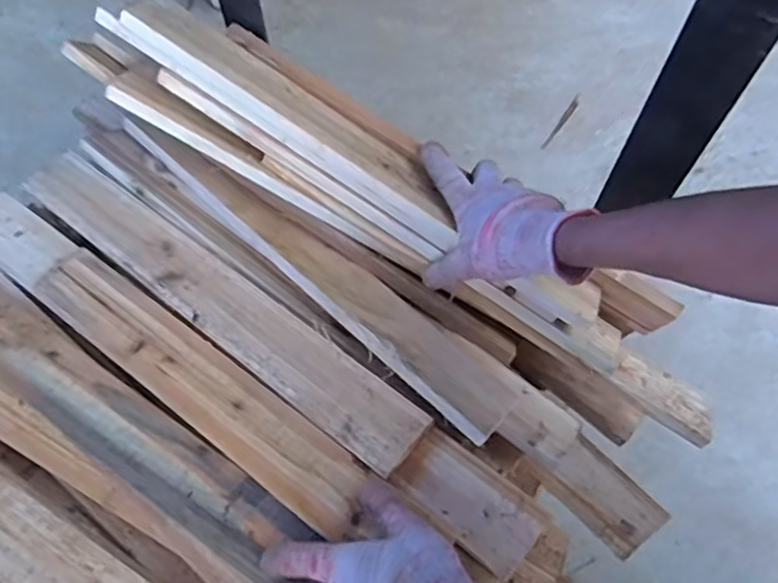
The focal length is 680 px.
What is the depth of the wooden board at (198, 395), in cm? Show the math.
Endpoints: (58, 263), (354, 512)
Actual span ≈ 33.5 cm
Span in the image = √((354 − 58)² + (512 − 263)²) = 387 px
Distance from the camera = focal length × actual span ÷ span in the image = 680 × 33.5 ÷ 387 = 58.9 cm
